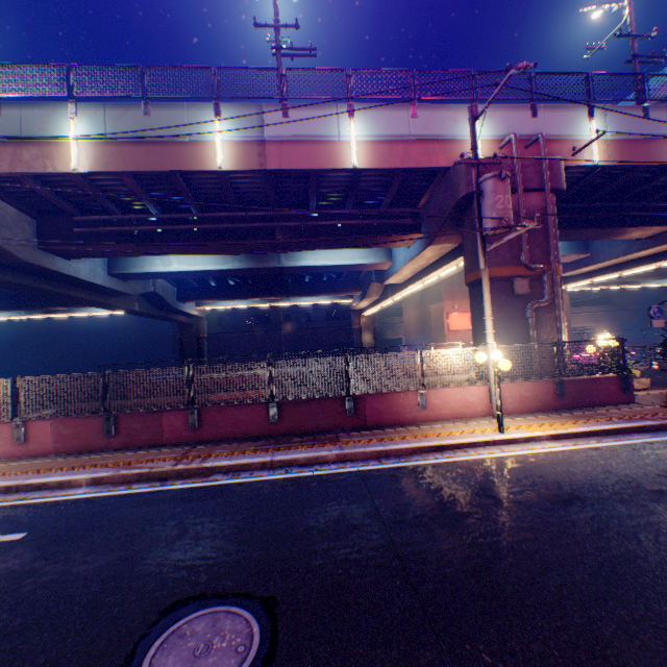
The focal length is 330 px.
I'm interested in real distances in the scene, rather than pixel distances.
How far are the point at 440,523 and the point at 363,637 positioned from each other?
7.55 ft

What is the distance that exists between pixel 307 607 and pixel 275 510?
2.34 metres

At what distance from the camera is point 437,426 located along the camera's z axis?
9883 millimetres

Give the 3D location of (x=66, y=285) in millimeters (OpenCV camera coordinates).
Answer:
(-14879, -2697, 18562)

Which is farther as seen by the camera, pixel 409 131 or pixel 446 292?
pixel 446 292

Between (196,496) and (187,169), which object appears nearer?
(196,496)

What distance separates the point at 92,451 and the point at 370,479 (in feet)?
26.1

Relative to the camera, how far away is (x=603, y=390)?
11.0 metres

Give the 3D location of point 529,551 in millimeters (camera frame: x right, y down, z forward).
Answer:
(2513, 2793, 4266)

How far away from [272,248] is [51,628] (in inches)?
618

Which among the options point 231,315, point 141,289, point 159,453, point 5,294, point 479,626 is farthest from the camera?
point 231,315

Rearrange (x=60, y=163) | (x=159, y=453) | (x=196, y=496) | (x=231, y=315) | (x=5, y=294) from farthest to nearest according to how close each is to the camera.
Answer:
(x=231, y=315) → (x=5, y=294) → (x=60, y=163) → (x=159, y=453) → (x=196, y=496)

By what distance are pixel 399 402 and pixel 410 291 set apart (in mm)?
15675

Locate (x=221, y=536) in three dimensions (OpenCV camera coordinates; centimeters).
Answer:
(-171, 309, 509)

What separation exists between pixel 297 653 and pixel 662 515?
18.0 feet

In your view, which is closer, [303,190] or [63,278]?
[303,190]

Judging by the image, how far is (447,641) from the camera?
308 centimetres

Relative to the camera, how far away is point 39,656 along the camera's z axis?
3.20 metres

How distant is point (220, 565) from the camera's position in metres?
4.39

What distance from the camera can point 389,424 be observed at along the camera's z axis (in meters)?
10.3

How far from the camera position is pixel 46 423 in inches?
370

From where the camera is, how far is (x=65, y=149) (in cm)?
1188

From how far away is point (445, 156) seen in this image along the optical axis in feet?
43.3
